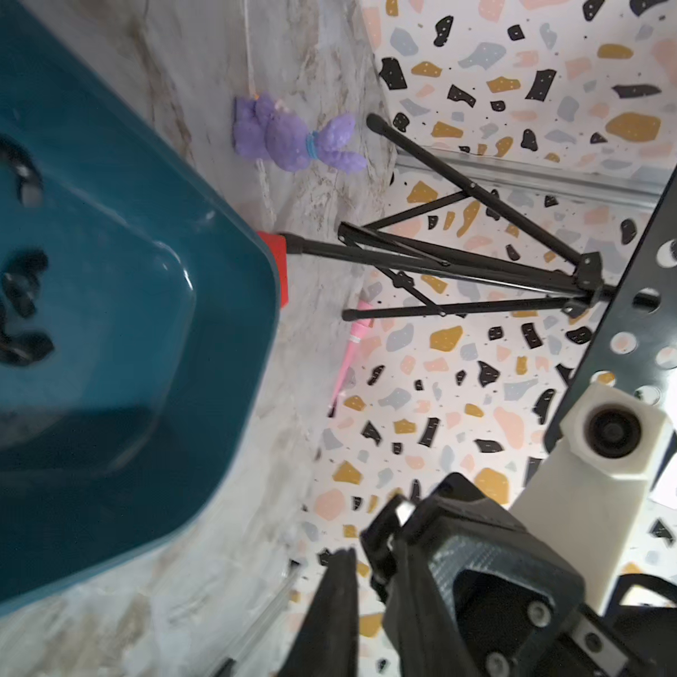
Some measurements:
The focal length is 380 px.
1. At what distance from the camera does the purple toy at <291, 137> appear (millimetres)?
244 mm
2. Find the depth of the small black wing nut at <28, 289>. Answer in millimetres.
161 mm
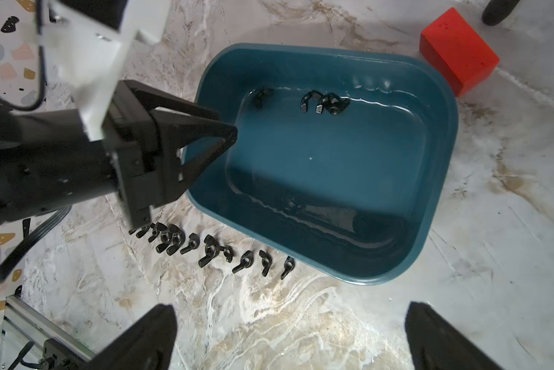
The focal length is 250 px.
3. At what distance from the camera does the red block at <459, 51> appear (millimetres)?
197 mm
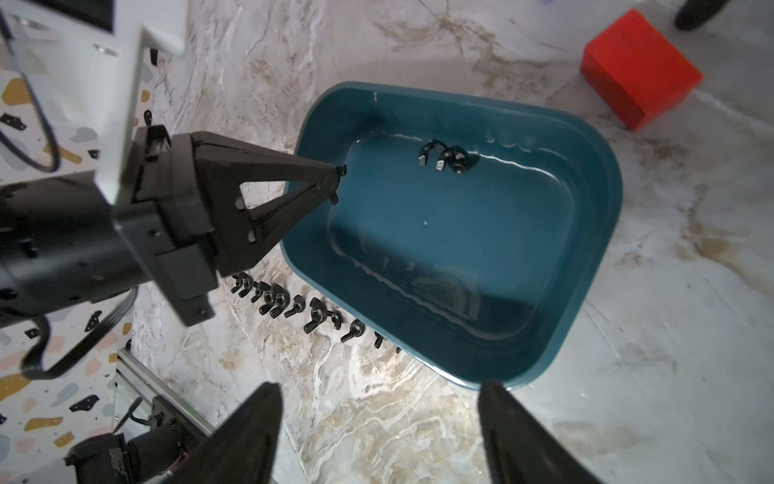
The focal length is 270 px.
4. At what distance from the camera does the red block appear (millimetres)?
162 mm
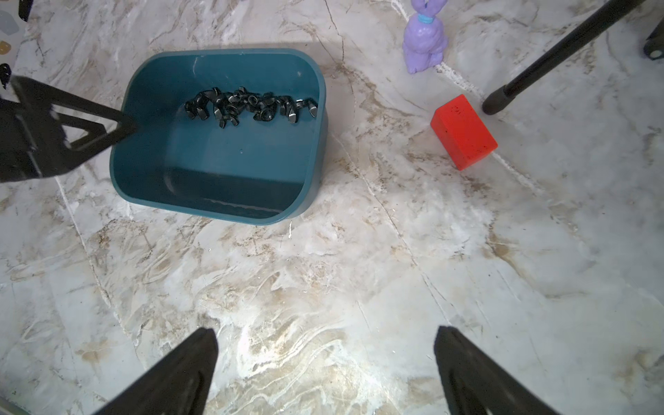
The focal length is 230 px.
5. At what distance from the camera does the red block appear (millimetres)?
213 mm
